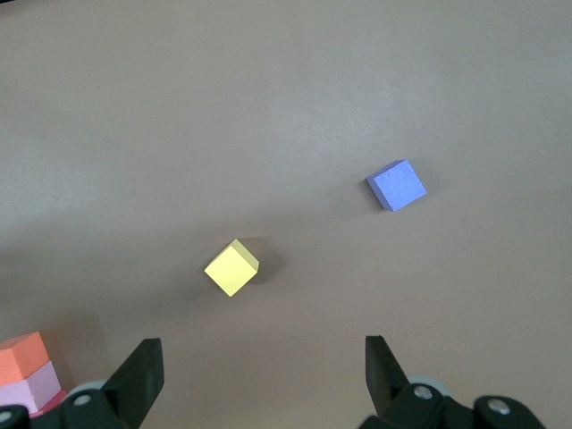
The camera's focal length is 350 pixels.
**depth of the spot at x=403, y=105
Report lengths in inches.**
Around 22.5 inches

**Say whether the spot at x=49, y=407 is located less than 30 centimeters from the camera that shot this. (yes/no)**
No

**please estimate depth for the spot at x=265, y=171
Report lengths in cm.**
Around 58.7 centimeters

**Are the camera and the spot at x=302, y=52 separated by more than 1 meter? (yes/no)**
No

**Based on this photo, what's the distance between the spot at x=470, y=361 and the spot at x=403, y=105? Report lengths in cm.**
Around 47.3 centimeters

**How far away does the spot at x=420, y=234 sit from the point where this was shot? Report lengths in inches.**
Around 23.5 inches

